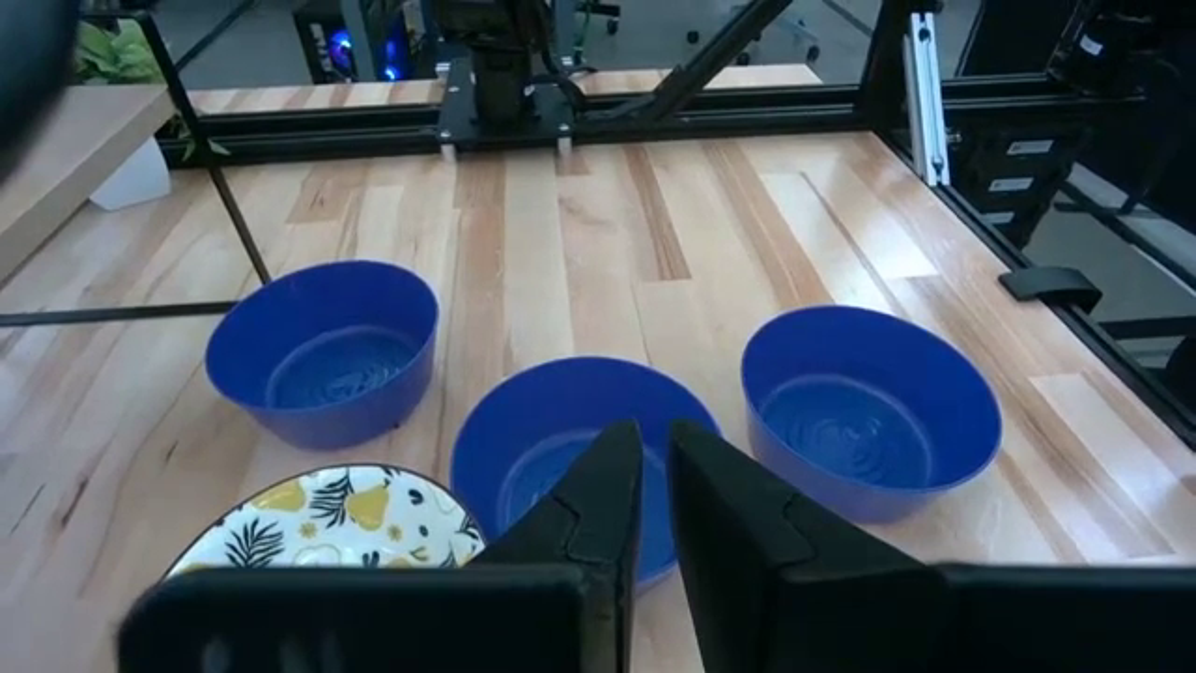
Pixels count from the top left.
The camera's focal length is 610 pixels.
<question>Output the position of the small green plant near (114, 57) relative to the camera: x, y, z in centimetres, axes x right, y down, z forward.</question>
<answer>-36.7, -21.5, 45.1</answer>
